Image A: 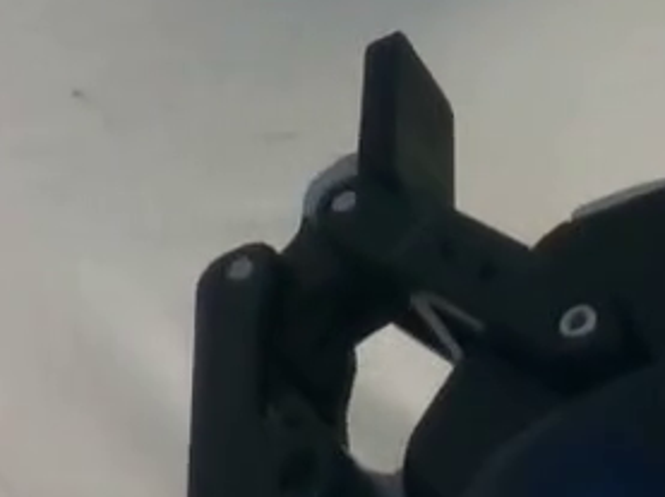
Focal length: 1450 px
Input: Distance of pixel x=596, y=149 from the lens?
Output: about 57.3 centimeters
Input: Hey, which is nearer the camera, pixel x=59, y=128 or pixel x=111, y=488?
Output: pixel x=59, y=128
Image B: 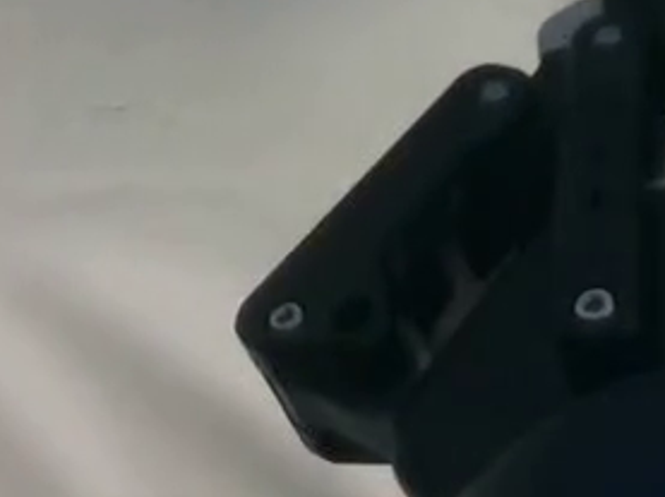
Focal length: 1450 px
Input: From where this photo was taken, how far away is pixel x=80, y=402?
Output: about 55.9 centimeters
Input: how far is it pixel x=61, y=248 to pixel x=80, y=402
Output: about 7.4 centimeters
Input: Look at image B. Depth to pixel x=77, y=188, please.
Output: about 50.1 centimeters
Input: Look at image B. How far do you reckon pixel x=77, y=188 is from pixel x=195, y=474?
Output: about 16.5 centimeters
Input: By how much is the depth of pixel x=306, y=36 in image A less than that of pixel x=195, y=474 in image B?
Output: 12.7 centimeters
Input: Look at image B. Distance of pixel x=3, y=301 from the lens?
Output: about 51.4 centimeters
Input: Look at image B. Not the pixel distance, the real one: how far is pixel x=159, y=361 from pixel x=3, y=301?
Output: about 7.4 centimeters
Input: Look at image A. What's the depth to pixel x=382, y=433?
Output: about 59.7 centimeters
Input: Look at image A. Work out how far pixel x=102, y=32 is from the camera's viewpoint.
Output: about 46.0 centimeters
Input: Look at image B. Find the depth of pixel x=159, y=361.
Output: about 56.5 centimeters
